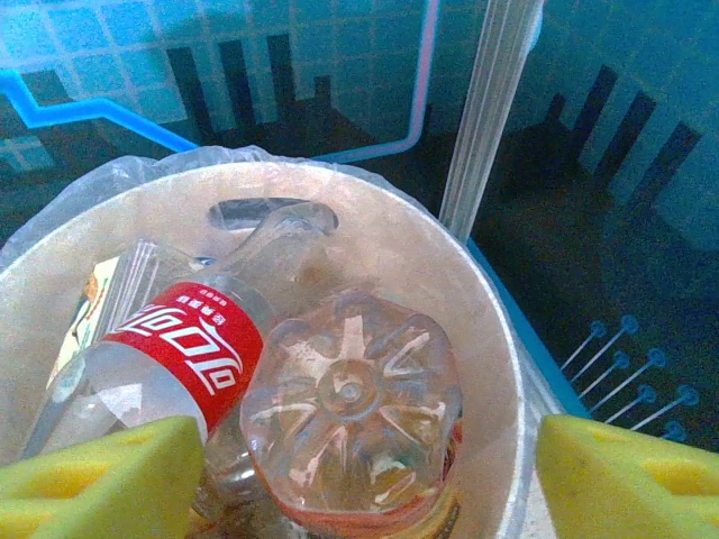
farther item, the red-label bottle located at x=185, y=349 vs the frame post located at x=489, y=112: frame post
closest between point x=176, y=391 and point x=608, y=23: point x=176, y=391
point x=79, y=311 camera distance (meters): 0.230
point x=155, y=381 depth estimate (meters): 0.163
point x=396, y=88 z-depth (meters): 0.468
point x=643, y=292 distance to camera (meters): 0.385
